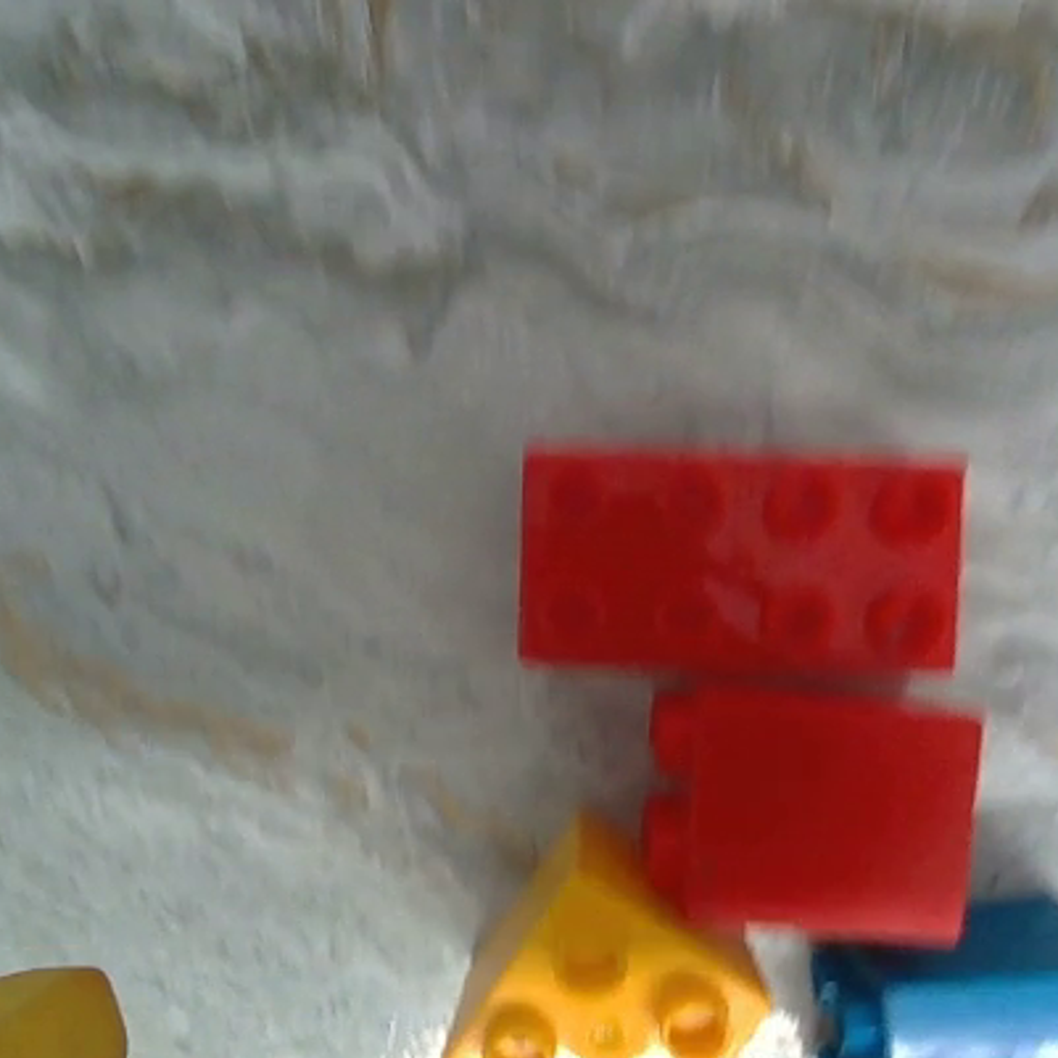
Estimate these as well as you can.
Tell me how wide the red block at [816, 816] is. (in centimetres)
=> About 4.4 cm
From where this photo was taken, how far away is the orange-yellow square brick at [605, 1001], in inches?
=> About 5.0 in
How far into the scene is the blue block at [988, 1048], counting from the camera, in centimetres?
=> About 14.0 cm
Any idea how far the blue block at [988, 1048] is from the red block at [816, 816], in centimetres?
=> About 4.0 cm
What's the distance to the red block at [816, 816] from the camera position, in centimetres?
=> About 13.8 cm
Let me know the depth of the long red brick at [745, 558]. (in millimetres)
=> About 146 mm
